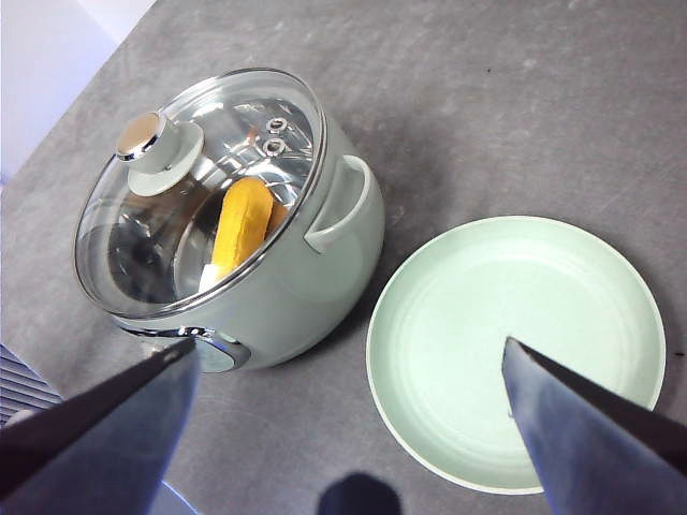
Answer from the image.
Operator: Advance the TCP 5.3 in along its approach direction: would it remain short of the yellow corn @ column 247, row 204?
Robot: yes
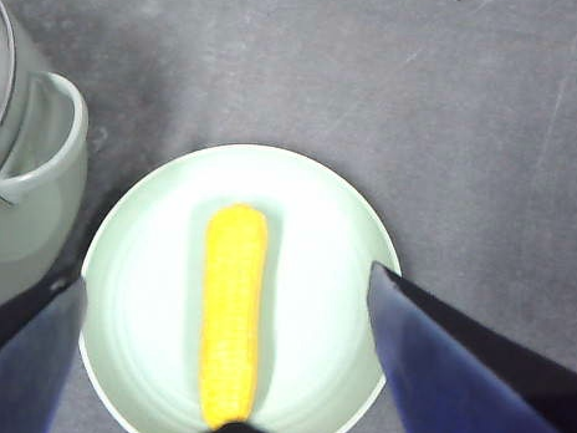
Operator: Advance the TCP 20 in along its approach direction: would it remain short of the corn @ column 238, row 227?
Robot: no
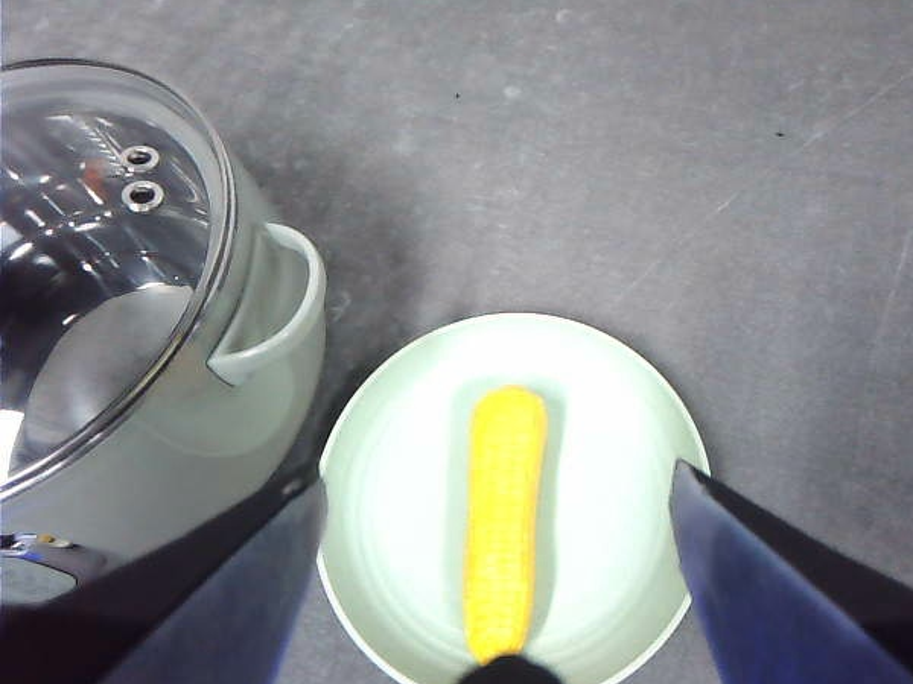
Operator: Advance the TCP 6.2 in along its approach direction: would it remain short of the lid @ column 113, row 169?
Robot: yes
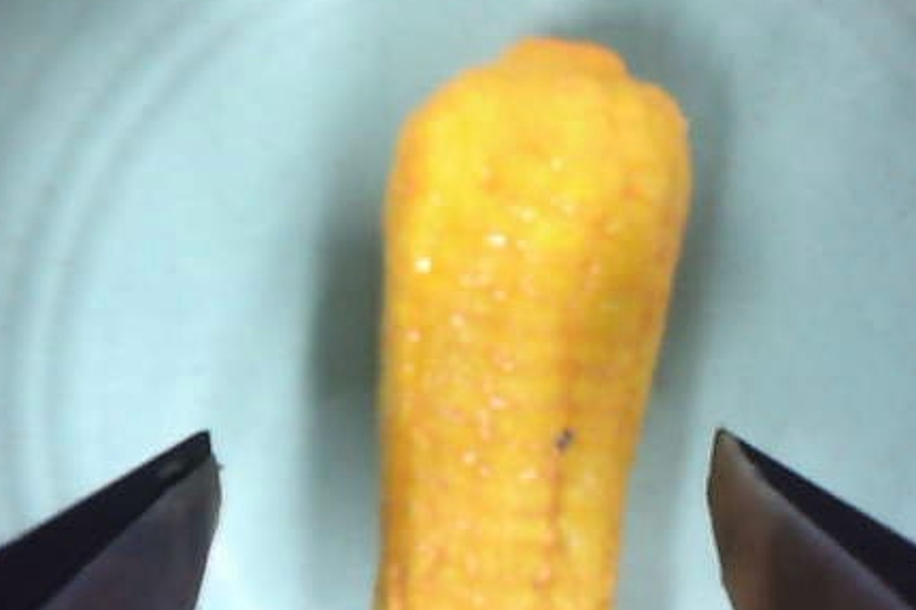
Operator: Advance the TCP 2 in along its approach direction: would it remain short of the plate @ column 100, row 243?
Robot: no
